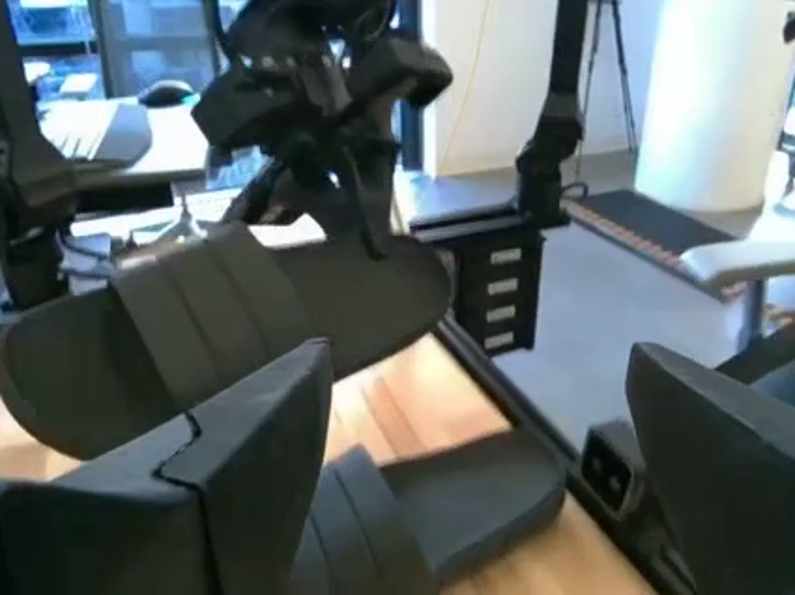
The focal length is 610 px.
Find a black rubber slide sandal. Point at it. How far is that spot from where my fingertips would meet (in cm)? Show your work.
Where the fingertips would meet: at (486, 369), depth ≈ 11.0 cm
Black rubber slide sandal: at (128, 350), depth ≈ 30.4 cm
Forward = object depth - fingertip depth = 30.4 - 11.0 = 19.4 cm
Right of the fingertips ≈ -16.3 cm
Down from the fingertips ≈ 2.5 cm
Straight-line distance = √(forward² + right² + down²) = √(19.4² + (-16.3)² + 2.5²) = 25.5 cm
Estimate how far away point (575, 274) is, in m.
2.52
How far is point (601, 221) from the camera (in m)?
3.10
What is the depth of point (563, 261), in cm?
264.4
